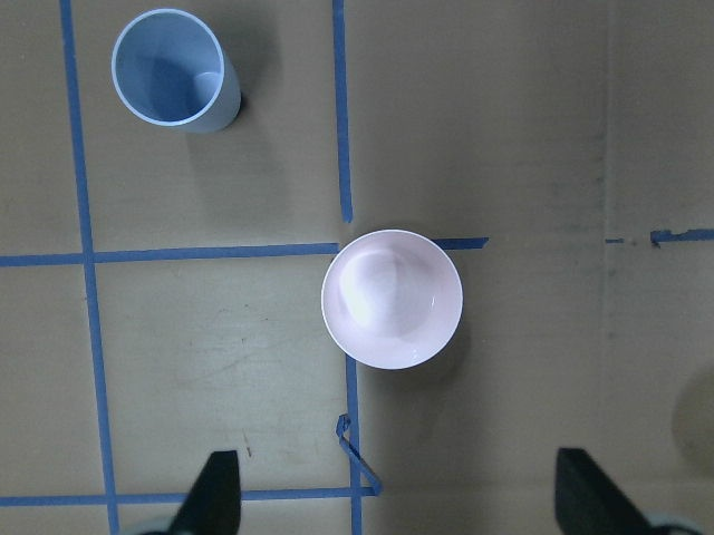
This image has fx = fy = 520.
(1) How far away does pixel (x=196, y=274) sit from the point where this was shot?
Solution: 0.476 m
(2) How far away does pixel (x=393, y=137) sit from the point where this was shot?
Solution: 0.462 m
(3) How far away does pixel (x=450, y=424) sit from the point where this was shot?
Solution: 0.492 m
(4) How far away does pixel (x=492, y=117) sit from the point where this was shot?
Solution: 0.459 m
(5) How far away does pixel (x=686, y=225) sit from the point where this was shot?
Solution: 0.470 m
(6) How far away does pixel (x=658, y=118) sit from the point where this was shot?
Solution: 0.459 m
(7) Determine the distance from pixel (x=658, y=118) to pixel (x=74, y=363).
Solution: 0.582 m
